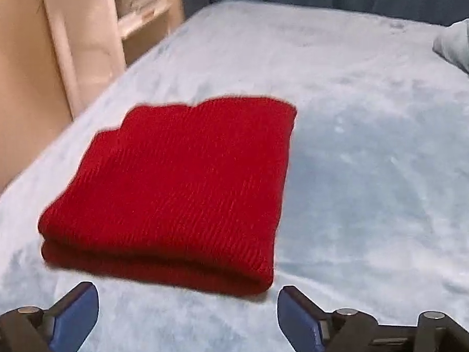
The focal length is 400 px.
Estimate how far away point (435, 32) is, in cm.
105.6
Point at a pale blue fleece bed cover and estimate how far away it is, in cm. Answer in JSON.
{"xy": [430, 193], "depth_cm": 48.4}
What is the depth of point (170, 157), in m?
0.458
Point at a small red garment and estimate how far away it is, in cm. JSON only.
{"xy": [172, 195], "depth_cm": 41.5}
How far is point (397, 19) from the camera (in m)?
1.165
